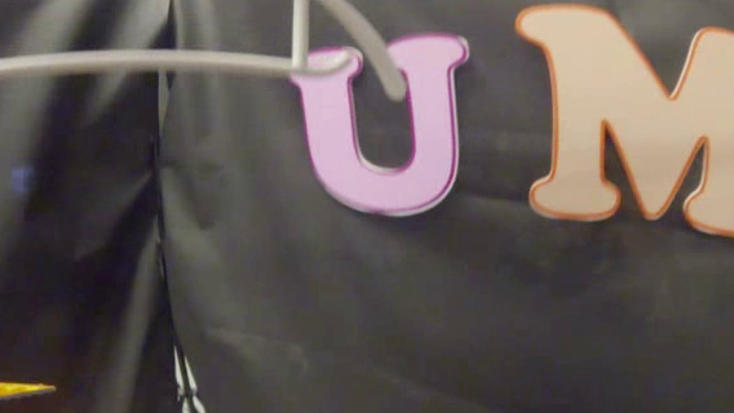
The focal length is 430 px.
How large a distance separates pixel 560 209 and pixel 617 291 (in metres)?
0.141

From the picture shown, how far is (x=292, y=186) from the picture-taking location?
0.656 m

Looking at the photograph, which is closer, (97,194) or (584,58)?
(584,58)

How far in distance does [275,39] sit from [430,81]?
0.287 m

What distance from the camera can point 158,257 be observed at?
73.0cm

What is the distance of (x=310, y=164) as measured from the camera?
646 mm

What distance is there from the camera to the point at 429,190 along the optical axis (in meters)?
0.555

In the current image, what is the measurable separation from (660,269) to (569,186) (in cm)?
17.3

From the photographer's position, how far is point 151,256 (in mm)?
715

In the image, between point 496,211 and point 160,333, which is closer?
point 496,211

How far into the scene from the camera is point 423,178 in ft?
1.829

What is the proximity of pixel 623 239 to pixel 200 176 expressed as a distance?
0.696 metres

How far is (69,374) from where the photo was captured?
1.810 ft

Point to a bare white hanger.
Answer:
[56, 65]

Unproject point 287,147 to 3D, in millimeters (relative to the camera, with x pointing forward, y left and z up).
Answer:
(654, 125, 110)

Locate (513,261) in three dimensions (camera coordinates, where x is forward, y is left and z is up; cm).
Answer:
(51.2, -19.3, -7.4)

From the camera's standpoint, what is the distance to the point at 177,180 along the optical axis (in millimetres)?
739
